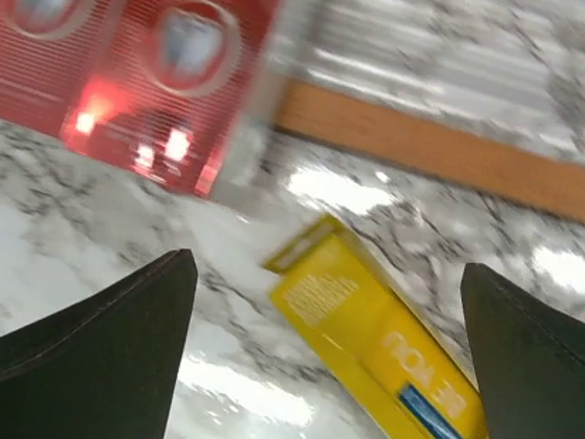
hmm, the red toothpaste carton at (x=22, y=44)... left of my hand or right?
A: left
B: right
A
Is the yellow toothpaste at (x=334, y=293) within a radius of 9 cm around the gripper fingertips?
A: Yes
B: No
A
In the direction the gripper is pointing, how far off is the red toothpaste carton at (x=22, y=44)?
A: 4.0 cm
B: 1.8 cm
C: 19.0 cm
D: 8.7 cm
D
